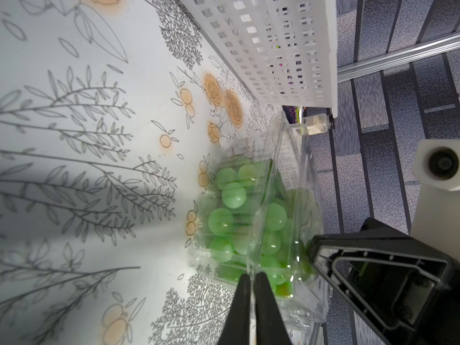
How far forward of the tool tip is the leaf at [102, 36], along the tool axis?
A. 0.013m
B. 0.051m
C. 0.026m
B. 0.051m
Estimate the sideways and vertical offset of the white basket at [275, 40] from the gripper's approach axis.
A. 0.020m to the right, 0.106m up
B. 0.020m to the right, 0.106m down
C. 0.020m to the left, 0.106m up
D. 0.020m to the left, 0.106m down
A. 0.020m to the right, 0.106m up
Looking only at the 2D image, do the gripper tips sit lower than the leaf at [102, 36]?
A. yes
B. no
A. yes
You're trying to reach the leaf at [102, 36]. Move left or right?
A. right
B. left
B. left
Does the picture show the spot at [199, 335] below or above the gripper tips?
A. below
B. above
A. below
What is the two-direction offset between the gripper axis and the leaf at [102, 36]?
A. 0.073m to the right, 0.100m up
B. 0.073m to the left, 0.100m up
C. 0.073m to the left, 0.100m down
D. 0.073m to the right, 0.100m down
B. 0.073m to the left, 0.100m up
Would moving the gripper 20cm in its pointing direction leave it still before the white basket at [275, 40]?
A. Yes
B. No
B. No
